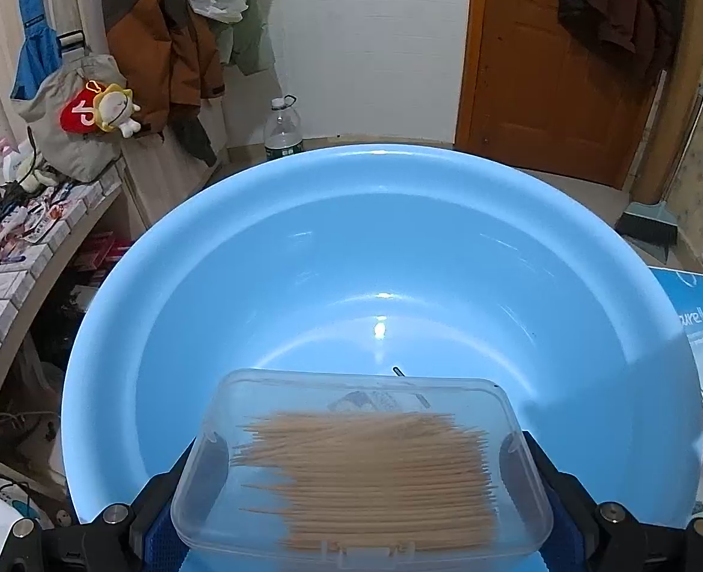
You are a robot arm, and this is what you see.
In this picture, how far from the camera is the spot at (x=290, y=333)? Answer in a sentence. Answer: It's 0.218 m away.
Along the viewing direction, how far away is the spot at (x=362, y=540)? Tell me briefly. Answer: 0.068 m from the camera.
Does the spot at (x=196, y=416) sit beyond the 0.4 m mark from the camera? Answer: No.
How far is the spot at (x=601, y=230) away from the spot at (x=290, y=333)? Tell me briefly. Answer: ~0.184 m
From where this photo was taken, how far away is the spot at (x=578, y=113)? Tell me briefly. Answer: About 1.244 m from the camera.
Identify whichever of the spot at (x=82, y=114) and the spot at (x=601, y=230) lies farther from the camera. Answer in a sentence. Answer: It's the spot at (x=82, y=114).
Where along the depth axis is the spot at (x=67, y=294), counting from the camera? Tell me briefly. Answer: Approximately 0.807 m.
